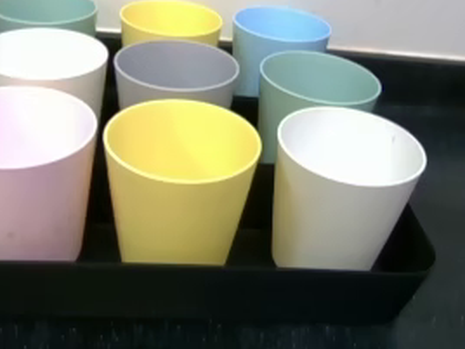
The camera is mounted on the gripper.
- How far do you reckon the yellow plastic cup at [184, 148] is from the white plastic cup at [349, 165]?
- 3.5 in
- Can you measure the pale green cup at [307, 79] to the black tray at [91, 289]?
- 7.6 in
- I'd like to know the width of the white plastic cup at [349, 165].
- 2.4 in
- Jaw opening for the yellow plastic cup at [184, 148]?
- 2.4 in
